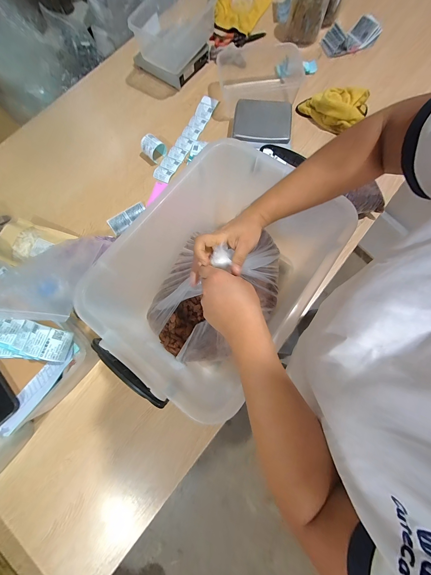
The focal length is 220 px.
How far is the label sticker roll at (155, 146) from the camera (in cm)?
71.2
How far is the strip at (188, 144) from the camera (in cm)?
74.3
